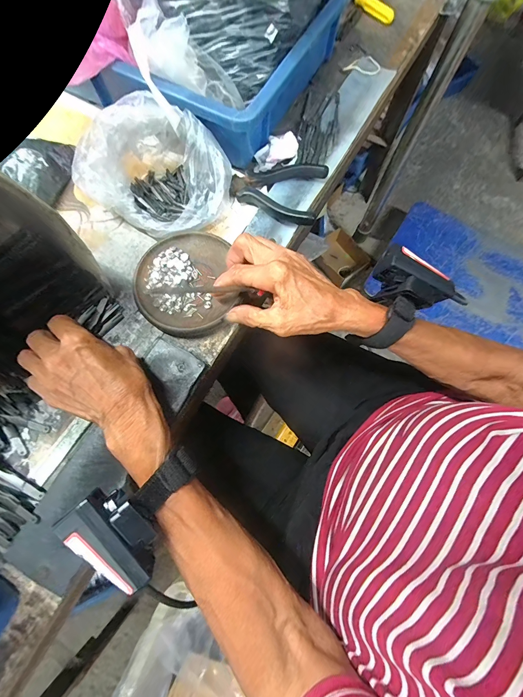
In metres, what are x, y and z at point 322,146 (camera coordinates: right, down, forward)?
(0.074, -0.248, 0.373)

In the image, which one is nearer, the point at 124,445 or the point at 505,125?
the point at 124,445

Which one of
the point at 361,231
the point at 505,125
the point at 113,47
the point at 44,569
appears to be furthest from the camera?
the point at 505,125

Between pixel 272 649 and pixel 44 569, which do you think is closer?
pixel 272 649

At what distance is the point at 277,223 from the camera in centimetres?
34.3

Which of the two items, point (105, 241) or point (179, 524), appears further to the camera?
point (105, 241)

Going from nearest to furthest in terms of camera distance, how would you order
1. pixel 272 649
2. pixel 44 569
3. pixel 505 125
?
1. pixel 272 649
2. pixel 44 569
3. pixel 505 125

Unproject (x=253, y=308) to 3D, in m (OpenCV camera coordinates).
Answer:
(-0.007, -0.036, 0.274)

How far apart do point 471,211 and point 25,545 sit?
1.503 metres

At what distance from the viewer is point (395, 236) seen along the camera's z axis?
1032 mm

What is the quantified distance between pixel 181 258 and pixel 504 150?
1569 mm

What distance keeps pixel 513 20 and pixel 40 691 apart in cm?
270.1

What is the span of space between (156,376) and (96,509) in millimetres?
119

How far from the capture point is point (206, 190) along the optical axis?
0.338 m

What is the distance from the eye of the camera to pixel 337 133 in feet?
1.249

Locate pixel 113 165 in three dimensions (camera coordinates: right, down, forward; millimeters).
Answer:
(-154, -190, 316)

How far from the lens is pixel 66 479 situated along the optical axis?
0.260 meters

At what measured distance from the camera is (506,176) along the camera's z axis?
118.3 cm

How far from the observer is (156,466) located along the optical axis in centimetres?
22.5

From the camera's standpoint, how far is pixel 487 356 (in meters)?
0.286

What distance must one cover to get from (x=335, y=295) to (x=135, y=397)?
18.8cm

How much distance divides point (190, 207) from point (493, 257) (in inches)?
39.71

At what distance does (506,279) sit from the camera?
92.5 centimetres
